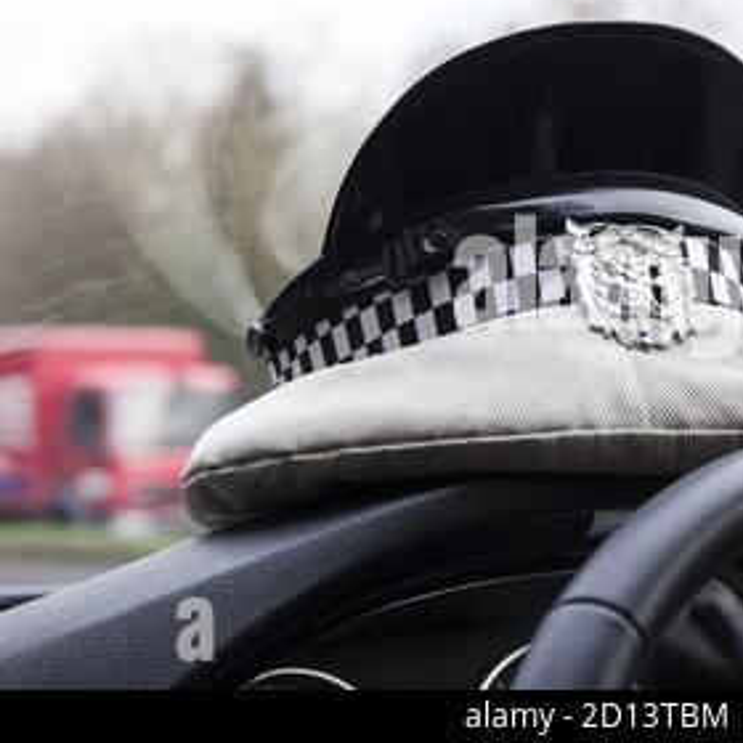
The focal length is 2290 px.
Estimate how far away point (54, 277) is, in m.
1.145
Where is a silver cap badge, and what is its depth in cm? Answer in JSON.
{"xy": [632, 282], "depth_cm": 86.6}
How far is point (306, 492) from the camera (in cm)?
85.0
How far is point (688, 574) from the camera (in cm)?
72.3
